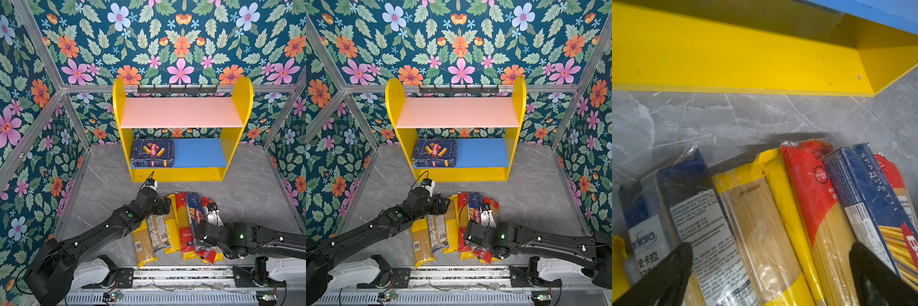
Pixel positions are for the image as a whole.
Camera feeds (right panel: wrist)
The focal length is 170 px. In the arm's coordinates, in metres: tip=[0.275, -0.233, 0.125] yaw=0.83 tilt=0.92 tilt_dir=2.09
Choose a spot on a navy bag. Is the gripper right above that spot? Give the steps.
Navy bag: at (686, 206)
Spot straight below the gripper: (739, 243)
Offset right in the image ~ -0.051 m
Offset up in the image ~ 0.029 m
Image right, in the arm's axes = (cos(yaw), sin(yaw)) = (cos(0.83), sin(0.83)) = (0.675, 0.738)
Image up, in the arm's axes = (-sin(yaw), cos(yaw)) = (-0.738, 0.675)
Move = offset right * image right + offset up * image up = -0.051 * (0.675, 0.738) + 0.029 * (-0.738, 0.675) = (-0.056, -0.018) m
New position = tip + move = (0.275, -0.233) + (-0.056, -0.018) = (0.219, -0.251) m
Distance to move = sqrt((-0.056)**2 + (-0.018)**2) = 0.059 m
Lined up (within 0.02 m)? 0.059 >= 0.02, so no
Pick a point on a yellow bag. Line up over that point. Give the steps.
Yellow bag: at (755, 227)
Spot straight below the gripper: (739, 243)
Offset right in the image ~ 0.016 m
Offset up in the image ~ 0.013 m
Image right, in the arm's axes = (cos(yaw), sin(yaw)) = (cos(0.83), sin(0.83)) = (0.675, 0.738)
Image up, in the arm's axes = (-sin(yaw), cos(yaw)) = (-0.738, 0.675)
Move = offset right * image right + offset up * image up = 0.016 * (0.675, 0.738) + 0.013 * (-0.738, 0.675) = (0.001, 0.021) m
New position = tip + move = (0.275, -0.233) + (0.001, 0.021) = (0.276, -0.212) m
Distance to move = sqrt(0.001**2 + 0.021**2) = 0.021 m
Lined up before the move (within 0.02 m)? 0.021 >= 0.02, so no
